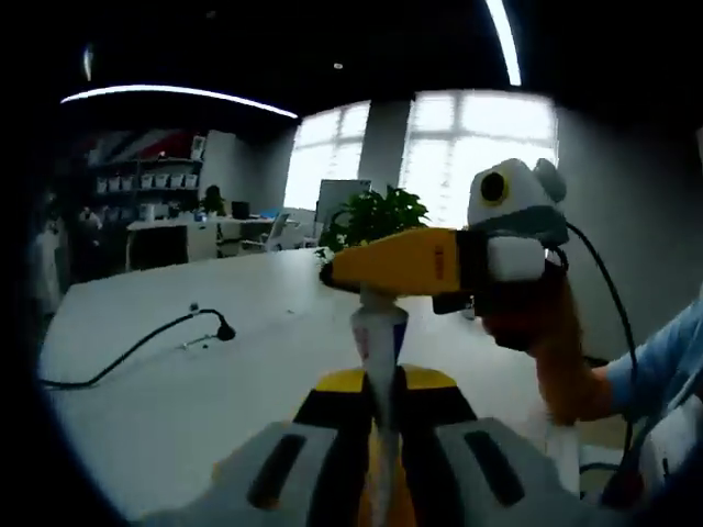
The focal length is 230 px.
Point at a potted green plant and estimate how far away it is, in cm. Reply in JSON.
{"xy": [371, 216], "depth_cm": 89.5}
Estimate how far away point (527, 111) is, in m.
1.641
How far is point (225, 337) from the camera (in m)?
0.345
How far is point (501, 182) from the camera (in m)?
0.149
